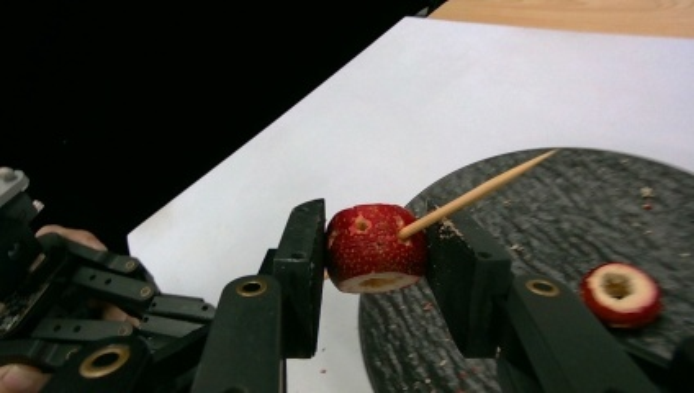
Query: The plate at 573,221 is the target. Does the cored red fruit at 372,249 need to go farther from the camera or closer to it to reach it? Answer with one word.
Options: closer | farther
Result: farther
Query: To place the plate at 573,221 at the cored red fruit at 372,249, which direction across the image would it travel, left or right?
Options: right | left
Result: left
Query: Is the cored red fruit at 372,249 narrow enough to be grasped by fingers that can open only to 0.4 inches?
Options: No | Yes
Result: No
